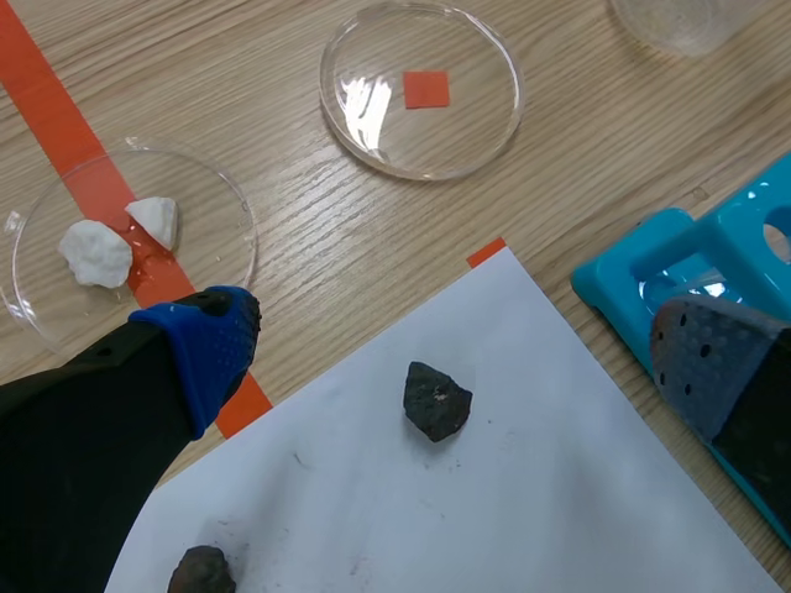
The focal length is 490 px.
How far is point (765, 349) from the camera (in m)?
0.080
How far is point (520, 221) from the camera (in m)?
0.210
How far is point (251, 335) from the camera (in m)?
0.108
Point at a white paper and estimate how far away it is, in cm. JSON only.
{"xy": [556, 494], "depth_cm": 18.2}
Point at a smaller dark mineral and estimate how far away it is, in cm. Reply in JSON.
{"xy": [435, 402], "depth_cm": 17.4}
